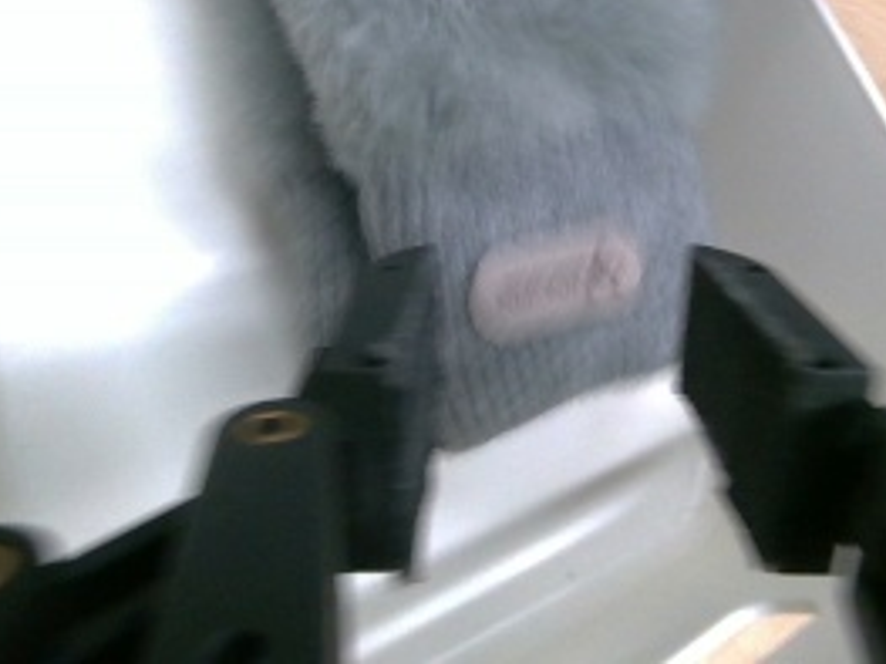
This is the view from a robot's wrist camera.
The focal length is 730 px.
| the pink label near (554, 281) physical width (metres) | 0.020 |
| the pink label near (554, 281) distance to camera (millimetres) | 146 |
